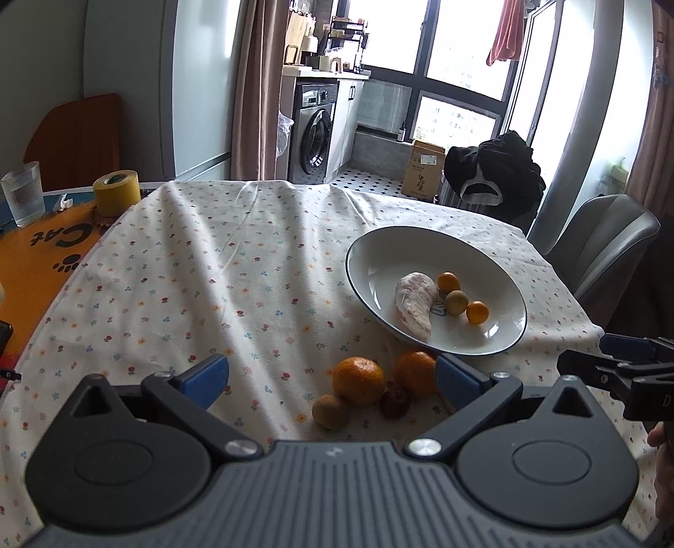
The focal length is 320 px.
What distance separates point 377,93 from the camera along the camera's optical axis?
2.52m

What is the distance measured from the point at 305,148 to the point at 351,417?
178.5 centimetres

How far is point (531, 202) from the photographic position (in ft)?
3.50

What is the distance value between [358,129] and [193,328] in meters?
2.90

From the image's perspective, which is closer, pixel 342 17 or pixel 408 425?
pixel 408 425

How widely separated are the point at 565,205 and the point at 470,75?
1823 mm

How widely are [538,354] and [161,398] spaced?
1.213 ft

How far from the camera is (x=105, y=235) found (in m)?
0.34

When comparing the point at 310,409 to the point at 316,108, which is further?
the point at 316,108

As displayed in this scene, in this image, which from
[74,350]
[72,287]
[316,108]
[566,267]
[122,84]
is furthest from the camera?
[316,108]

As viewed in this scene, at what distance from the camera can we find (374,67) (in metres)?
2.37

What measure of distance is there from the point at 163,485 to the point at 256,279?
0.29 m

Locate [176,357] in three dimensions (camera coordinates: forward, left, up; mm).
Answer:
(239, 133, -66)

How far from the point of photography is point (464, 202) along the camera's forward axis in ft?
3.98

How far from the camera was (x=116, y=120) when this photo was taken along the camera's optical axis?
736 millimetres

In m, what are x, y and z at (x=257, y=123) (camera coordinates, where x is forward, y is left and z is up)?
(1.112, 0.300, 0.626)

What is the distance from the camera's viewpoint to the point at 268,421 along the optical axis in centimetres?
20.5

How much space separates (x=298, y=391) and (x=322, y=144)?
200.7 cm

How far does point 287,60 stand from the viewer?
1397 millimetres

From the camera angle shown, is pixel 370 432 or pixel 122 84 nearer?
pixel 370 432

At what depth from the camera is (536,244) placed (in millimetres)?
1227

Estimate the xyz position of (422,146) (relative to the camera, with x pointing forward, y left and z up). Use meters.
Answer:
(2.434, -0.775, 1.152)

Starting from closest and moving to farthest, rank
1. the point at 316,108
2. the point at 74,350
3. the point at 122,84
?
the point at 74,350
the point at 122,84
the point at 316,108
